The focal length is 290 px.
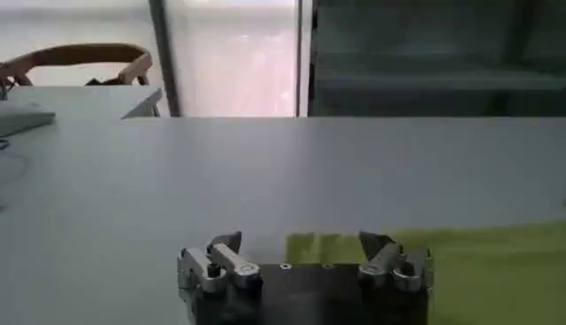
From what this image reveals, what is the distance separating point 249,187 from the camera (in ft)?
1.007

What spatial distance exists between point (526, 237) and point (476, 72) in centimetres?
101.9

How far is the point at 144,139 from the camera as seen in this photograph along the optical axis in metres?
0.410

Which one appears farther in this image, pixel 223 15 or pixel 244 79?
pixel 244 79

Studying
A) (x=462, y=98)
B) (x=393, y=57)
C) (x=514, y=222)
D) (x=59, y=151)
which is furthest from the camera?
(x=462, y=98)

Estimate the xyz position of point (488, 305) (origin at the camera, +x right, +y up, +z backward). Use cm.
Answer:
(13.3, -9.1, -18.8)

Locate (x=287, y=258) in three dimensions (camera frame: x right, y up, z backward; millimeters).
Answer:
(3, -70, -222)

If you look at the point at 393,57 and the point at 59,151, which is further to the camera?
the point at 393,57

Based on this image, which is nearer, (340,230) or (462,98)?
(340,230)

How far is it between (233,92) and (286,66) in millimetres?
321

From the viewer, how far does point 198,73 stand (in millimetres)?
1548

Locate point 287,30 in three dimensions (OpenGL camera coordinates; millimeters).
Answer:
(19, 659, -1412)

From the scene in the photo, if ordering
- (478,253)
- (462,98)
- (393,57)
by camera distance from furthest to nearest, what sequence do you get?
(462,98) → (393,57) → (478,253)

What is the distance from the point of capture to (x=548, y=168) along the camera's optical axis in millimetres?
342

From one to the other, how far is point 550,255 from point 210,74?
1553 mm

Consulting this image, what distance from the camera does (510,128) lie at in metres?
0.446

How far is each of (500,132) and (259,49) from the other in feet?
4.105

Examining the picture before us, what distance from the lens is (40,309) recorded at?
0.188 m

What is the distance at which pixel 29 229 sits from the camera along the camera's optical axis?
252mm

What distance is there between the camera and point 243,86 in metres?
1.571

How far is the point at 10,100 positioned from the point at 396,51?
131.3cm

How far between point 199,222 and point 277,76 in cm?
137.4

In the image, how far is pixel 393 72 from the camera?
1.029 m
